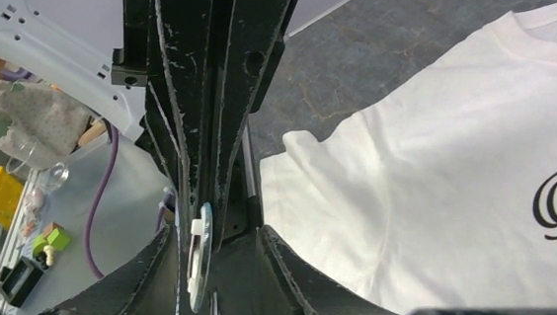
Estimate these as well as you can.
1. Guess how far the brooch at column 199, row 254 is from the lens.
163 millimetres
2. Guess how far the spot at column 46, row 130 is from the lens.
819 millimetres
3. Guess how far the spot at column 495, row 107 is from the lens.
432 millimetres
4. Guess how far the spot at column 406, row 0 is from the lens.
598 millimetres
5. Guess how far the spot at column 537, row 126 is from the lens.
400 millimetres
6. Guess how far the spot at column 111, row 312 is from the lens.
69 millimetres
